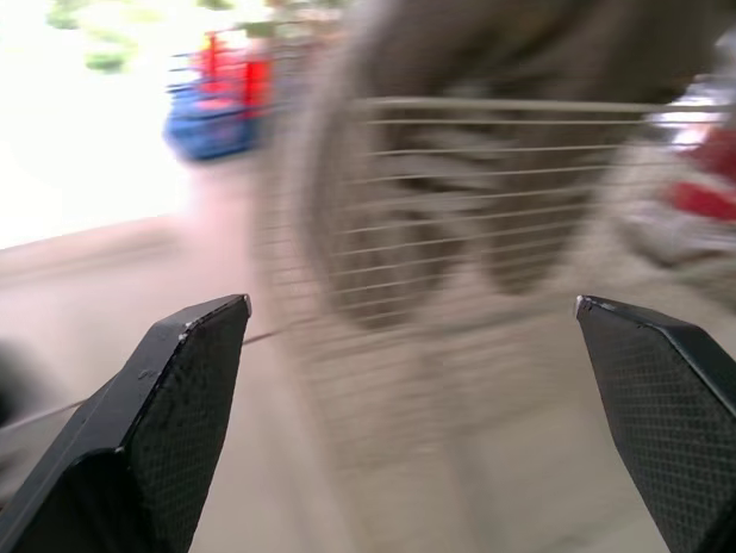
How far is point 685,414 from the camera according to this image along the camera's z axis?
0.067 m

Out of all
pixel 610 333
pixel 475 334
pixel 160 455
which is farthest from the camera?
pixel 475 334

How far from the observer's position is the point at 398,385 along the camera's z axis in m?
0.267

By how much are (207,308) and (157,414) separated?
28mm

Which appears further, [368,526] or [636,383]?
[368,526]

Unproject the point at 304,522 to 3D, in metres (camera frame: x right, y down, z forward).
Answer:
(-0.028, 0.109, 0.209)

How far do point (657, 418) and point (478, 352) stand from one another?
8.83 inches

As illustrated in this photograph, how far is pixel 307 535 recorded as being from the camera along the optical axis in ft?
0.674

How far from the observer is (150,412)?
2.38 inches

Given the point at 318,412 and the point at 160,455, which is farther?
the point at 318,412

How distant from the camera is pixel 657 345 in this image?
0.074 meters

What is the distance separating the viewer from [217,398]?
0.080 meters

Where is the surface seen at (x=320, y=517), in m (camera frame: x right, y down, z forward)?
(-0.021, 0.109, 0.212)

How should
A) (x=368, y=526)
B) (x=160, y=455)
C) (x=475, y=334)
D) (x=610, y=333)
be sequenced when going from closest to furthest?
(x=160, y=455) → (x=610, y=333) → (x=368, y=526) → (x=475, y=334)

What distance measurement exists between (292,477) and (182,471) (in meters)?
0.168

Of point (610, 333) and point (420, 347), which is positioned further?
point (420, 347)

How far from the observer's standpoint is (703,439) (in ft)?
0.210

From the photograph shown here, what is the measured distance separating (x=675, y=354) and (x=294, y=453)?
0.195 metres

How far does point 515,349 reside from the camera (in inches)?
11.90

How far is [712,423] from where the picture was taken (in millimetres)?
62

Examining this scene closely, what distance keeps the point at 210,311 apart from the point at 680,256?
1.536 ft

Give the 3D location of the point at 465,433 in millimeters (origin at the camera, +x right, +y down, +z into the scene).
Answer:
(54, 87, 260)
